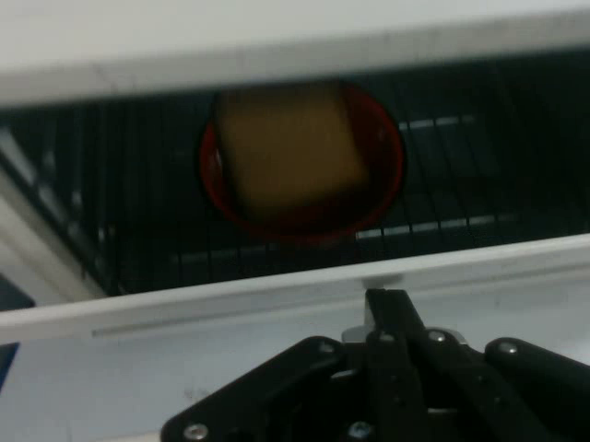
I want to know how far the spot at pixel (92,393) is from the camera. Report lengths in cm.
42.4 cm.

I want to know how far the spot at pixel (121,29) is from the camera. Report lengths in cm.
18.6 cm.

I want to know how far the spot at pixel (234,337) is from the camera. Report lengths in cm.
44.1 cm.

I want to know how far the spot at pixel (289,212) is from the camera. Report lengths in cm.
42.7 cm.

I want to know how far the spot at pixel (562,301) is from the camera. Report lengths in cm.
44.9 cm.

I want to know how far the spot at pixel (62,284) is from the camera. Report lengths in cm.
33.3 cm.

